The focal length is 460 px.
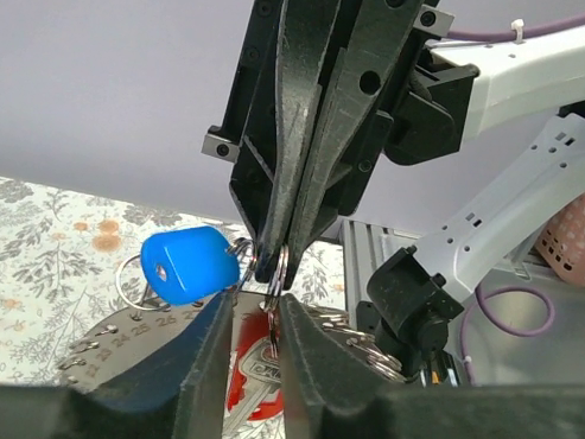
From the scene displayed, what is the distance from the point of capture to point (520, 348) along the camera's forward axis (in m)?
0.631

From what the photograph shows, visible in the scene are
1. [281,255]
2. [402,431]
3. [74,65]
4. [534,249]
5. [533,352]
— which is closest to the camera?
[402,431]

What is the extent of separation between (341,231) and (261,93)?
0.622m

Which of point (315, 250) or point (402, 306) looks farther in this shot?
point (315, 250)

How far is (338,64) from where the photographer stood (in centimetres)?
17.1

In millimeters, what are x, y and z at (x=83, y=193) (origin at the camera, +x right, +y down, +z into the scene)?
(-338, -41, 729)

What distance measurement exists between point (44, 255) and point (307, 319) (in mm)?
581

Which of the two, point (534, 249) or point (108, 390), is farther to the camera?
point (534, 249)

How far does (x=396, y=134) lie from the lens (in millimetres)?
296

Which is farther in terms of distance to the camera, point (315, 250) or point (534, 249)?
point (534, 249)

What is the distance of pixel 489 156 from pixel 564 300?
0.850 feet

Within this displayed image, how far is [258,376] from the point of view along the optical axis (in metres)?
0.155

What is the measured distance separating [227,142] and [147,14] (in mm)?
539

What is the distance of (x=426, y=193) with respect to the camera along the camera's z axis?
0.797 metres

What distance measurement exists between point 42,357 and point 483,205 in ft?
1.562

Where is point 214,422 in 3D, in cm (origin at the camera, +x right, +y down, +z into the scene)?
(-1.6, 4.1, 8.9)

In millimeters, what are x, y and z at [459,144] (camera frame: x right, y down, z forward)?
(113, -51, 322)

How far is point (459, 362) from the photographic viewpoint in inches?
22.94

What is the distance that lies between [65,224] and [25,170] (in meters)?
0.216

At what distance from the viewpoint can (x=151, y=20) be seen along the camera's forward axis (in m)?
0.659

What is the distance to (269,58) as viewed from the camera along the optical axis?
189mm

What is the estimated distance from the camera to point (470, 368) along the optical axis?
56.6cm

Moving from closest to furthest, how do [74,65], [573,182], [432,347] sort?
[573,182], [432,347], [74,65]
